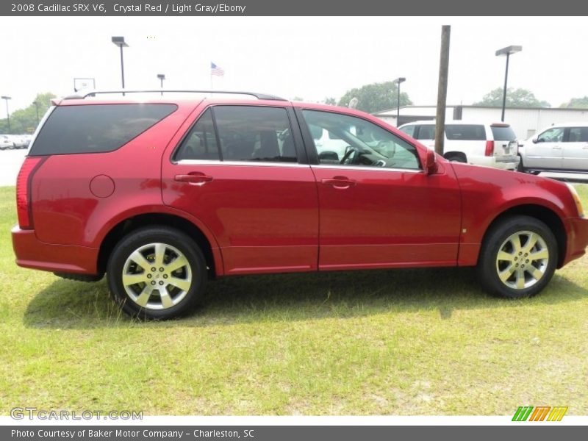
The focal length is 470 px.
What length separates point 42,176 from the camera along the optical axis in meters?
3.41

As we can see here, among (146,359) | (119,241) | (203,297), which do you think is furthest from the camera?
(203,297)

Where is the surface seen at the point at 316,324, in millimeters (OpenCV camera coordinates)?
(173, 801, 3611)

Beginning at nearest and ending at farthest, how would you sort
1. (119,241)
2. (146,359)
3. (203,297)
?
(146,359)
(119,241)
(203,297)

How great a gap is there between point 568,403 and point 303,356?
1.53 metres

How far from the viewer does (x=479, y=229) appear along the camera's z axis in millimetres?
4016

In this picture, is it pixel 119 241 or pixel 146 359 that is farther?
pixel 119 241

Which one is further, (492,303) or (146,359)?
(492,303)

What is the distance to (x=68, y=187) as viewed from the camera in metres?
3.43

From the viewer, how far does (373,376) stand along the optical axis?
2.84 metres

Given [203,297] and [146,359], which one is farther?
[203,297]

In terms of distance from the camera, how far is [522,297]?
13.5 feet

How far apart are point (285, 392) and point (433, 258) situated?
1940mm

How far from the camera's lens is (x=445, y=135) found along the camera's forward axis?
1371 cm

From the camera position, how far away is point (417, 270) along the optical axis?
5027mm

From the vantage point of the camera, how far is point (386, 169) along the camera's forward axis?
3.86 m

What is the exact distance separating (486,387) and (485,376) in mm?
130

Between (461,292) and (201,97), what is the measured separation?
114 inches

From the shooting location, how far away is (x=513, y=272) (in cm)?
414

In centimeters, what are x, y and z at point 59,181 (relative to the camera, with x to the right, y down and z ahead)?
(-171, -29, 342)

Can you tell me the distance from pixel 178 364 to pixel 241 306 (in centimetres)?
111

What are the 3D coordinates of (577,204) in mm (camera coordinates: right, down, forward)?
(2553, -142, 4227)

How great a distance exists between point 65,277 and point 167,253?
0.86 m
